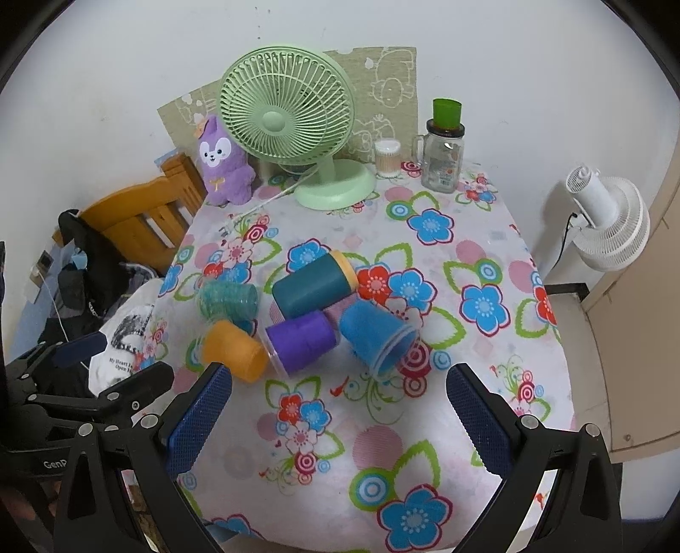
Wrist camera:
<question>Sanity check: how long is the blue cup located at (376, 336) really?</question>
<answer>9.2 centimetres</answer>
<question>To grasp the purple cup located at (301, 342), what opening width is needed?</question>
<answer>7.8 centimetres</answer>
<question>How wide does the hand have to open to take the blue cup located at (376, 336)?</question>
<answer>6.3 centimetres</answer>
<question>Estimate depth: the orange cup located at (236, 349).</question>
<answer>30.0 centimetres</answer>
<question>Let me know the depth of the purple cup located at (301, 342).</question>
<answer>29.2 centimetres</answer>
